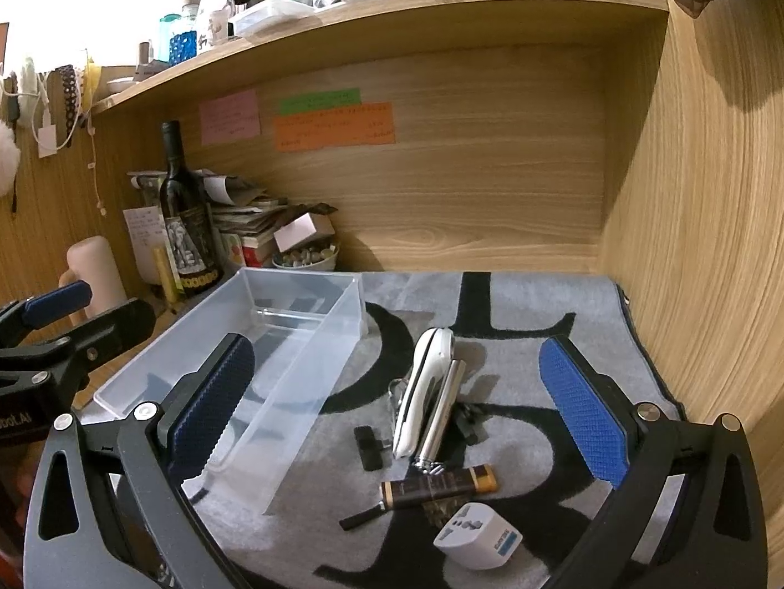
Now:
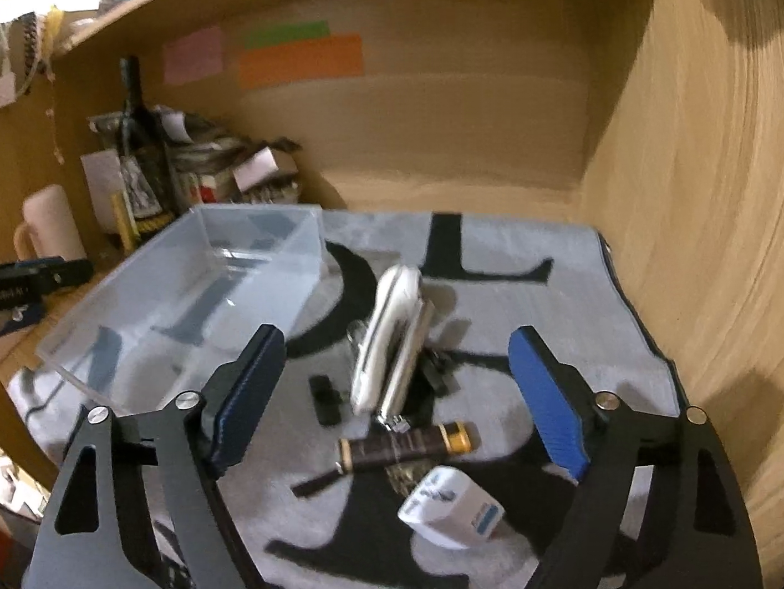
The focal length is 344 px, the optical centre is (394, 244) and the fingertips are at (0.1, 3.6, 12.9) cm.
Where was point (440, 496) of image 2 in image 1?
[468, 525]
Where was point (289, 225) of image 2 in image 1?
[330, 286]
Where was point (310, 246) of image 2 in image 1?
[351, 308]
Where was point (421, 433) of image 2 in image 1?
[453, 475]
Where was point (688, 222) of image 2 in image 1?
[694, 275]
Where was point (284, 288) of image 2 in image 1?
[326, 347]
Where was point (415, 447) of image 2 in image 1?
[448, 486]
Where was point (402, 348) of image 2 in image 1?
[437, 401]
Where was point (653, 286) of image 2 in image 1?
[665, 334]
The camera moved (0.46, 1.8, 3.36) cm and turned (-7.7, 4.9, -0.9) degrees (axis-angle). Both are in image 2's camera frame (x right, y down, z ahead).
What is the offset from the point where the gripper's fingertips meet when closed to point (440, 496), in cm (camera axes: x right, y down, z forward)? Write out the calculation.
Match in image 1: (468, 525)
Lens distortion: too large to triangulate
Depth: about 12.4 cm
Right of the camera: about 2.1 cm
Down from the camera: about 11.4 cm
From the fingertips = (right, down, depth) - fingertips = (2.1, 11.4, 12.4) - (0.1, 3.6, 12.9) = (2.0, 7.8, -0.5) cm
Between the fingers? no
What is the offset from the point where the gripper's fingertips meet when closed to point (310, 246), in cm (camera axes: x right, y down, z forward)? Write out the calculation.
Match in image 1: (351, 308)
Lens distortion: too large to triangulate
Depth: about 32.3 cm
Right of the camera: about -8.1 cm
Down from the camera: about 0.2 cm
From the fingertips = (right, down, depth) - fingertips = (-8.1, 0.2, 32.3) - (0.1, 3.6, 12.9) = (-8.2, -3.4, 19.4) cm
Between the fingers? no
